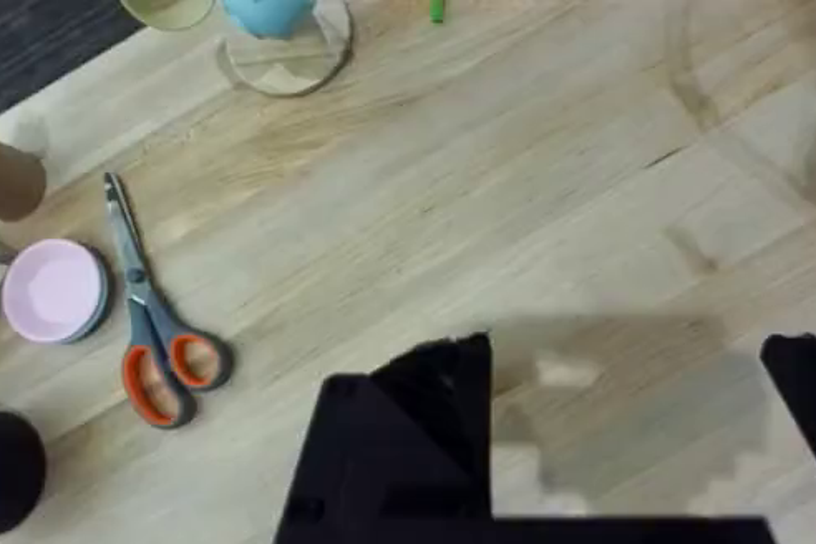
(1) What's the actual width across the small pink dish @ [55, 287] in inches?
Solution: 3.3
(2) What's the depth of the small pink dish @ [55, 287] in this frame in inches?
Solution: 18.4
